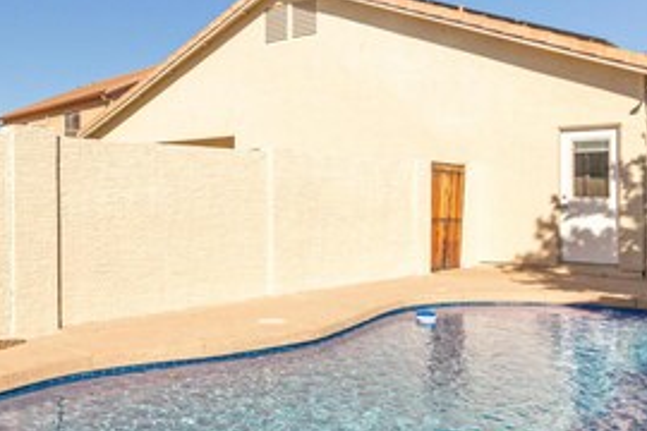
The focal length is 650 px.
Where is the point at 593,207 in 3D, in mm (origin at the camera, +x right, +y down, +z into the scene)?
(5727, -240, 15737)

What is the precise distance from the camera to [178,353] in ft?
25.6

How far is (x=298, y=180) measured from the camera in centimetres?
1261

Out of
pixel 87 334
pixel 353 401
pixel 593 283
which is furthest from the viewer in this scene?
pixel 593 283

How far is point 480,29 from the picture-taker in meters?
15.6

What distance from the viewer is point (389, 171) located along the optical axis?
585 inches

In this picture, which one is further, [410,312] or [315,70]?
[315,70]

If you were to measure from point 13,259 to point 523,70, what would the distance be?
12434 millimetres

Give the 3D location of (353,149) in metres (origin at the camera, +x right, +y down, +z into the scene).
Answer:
(0.64, -1.78, 17.60)

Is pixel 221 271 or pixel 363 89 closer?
pixel 221 271

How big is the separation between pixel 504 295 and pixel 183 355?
22.0ft

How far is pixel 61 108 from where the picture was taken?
28.4m

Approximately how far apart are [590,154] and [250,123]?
8736 mm

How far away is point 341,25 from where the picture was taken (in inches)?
697

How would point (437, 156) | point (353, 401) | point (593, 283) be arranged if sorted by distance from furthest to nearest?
point (437, 156) → point (593, 283) → point (353, 401)

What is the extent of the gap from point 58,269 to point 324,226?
20.1 feet

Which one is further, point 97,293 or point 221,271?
point 221,271

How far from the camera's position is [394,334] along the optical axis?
10302 millimetres

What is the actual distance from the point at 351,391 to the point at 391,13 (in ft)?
39.7

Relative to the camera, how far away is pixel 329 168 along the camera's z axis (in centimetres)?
1334

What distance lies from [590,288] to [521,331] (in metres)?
3.45

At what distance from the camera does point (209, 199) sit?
10765 millimetres

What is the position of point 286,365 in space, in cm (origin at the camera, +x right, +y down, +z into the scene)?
(-53, 184, 822)
